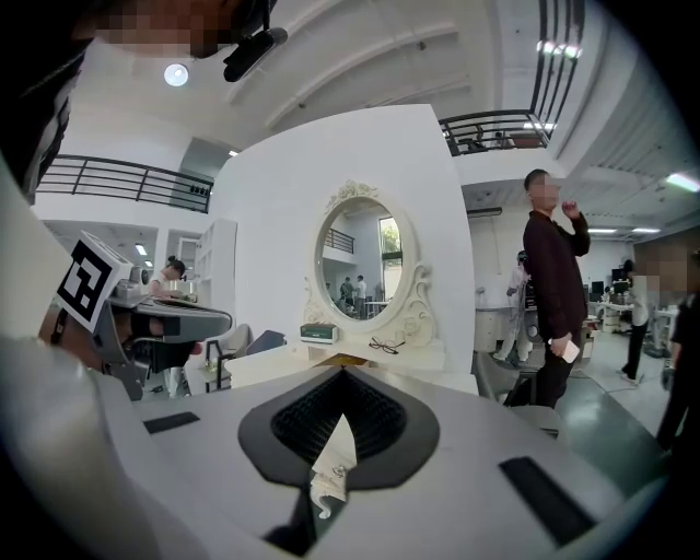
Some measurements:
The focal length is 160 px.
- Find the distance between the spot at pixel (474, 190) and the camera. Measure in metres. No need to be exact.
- About 1.76 metres
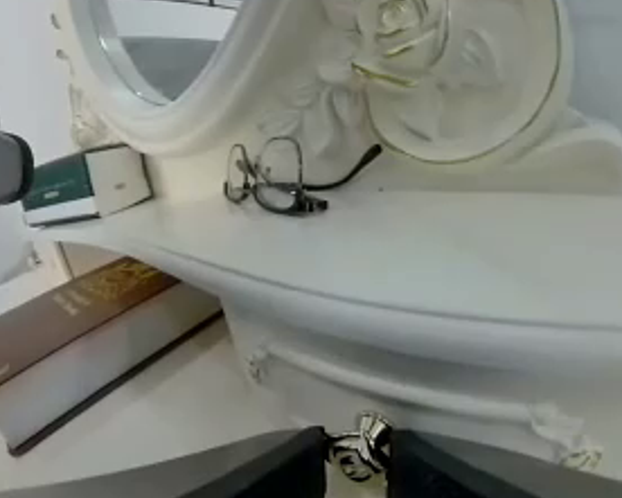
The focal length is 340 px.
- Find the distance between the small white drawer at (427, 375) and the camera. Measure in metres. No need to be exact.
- About 0.10 metres
